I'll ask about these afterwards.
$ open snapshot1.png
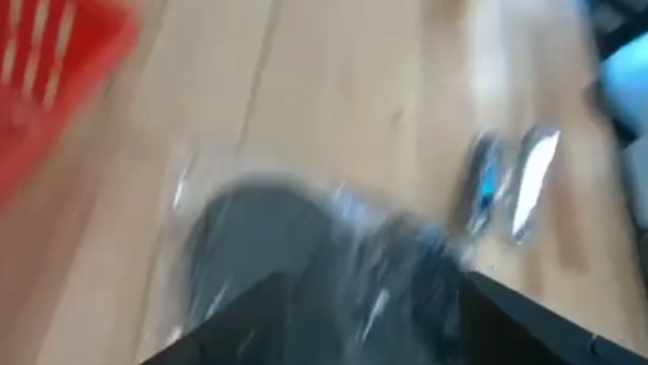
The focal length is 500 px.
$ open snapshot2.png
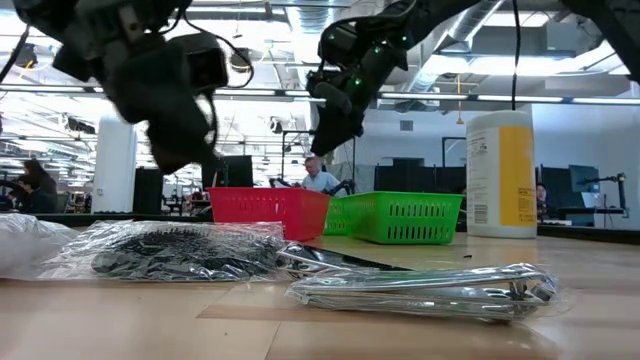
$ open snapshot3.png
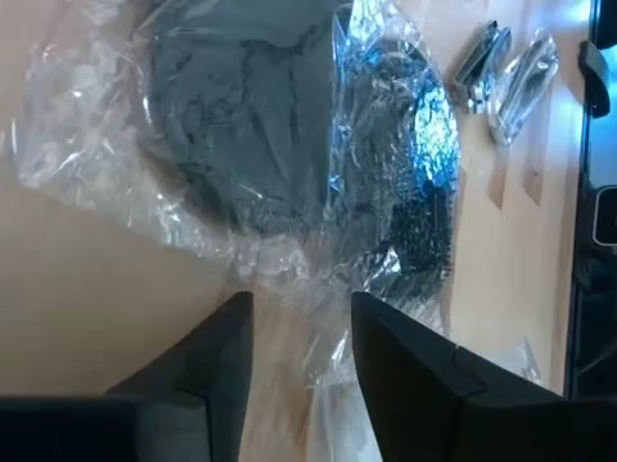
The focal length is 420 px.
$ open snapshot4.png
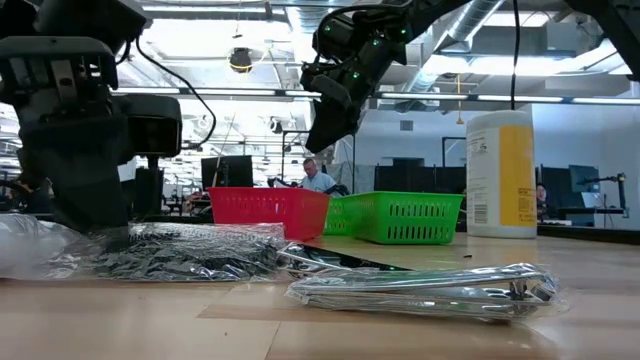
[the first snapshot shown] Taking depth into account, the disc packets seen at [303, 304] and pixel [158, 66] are 4.4 in apart.
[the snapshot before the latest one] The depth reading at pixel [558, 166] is 11.1 in.
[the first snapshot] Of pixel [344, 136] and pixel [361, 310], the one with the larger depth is pixel [344, 136].
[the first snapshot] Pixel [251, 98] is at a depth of 8.6 in.
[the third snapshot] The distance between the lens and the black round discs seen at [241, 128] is 4.2 in.
